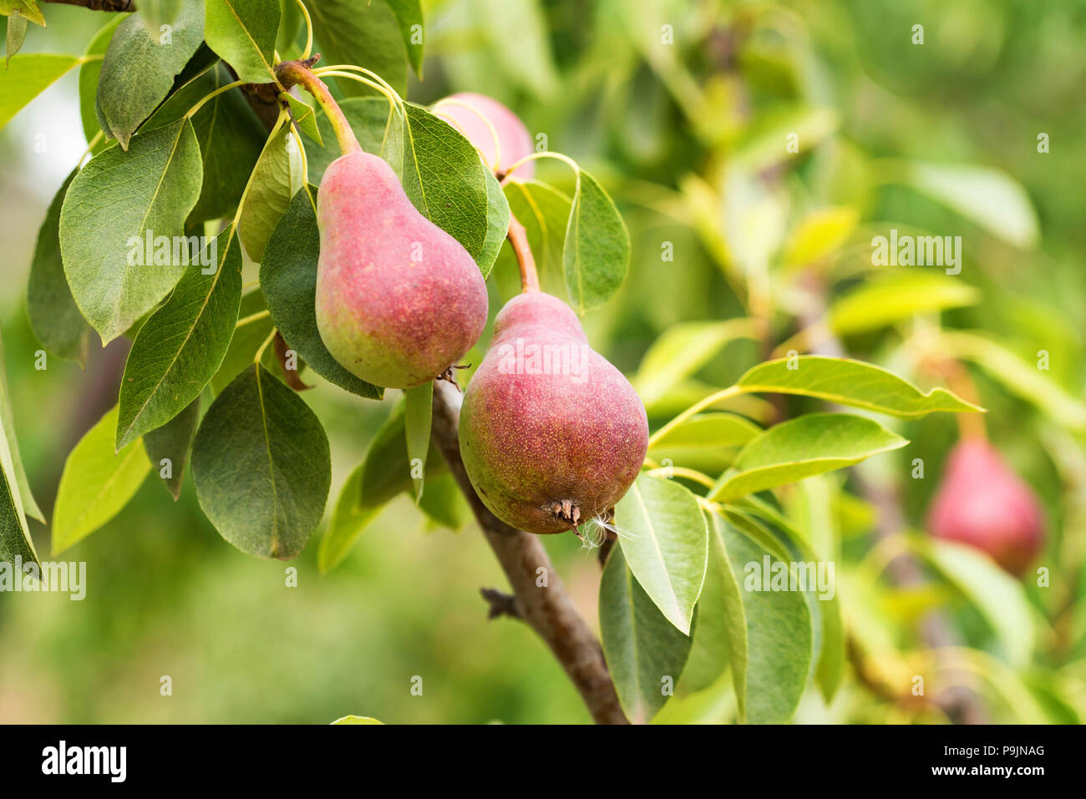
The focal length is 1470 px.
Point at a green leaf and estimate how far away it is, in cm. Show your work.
Position in the image: (850, 386)
Edge pixels: (749, 371), (980, 409)
Size in pixels = √((980 - 749)² + (409 - 371)²) = 234 px
Actual size ≈ 8.9 cm
Depth = focal length · actual size / size in pixels = 1470 · 8.9 / 234 = 55.9 cm
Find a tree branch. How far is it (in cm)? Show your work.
Position in the image: (533, 579)
Edge pixels: (435, 383), (615, 722)
Size in pixels = √((615 - 435)² + (722 - 383)²) = 384 px
Actual size ≈ 14.7 cm
Depth = focal length · actual size / size in pixels = 1470 · 14.7 / 384 = 56.3 cm
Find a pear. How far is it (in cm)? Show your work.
Position in the image: (549, 422)
Edge pixels: (529, 291), (565, 530)
Size in pixels = √((565 - 529)² + (530 - 291)²) = 242 px
Actual size ≈ 7.4 cm
Depth = focal length · actual size / size in pixels = 1470 · 7.4 / 242 = 45.0 cm
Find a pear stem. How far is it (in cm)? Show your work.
Position in the image: (322, 97)
Edge pixels: (289, 61), (361, 151)
Size in pixels = √((361 - 289)² + (151 - 61)²) = 115 px
Actual size ≈ 3.6 cm
Depth = focal length · actual size / size in pixels = 1470 · 3.6 / 115 = 46.0 cm
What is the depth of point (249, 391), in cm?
51.2
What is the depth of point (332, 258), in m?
0.44
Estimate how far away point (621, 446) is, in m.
0.45
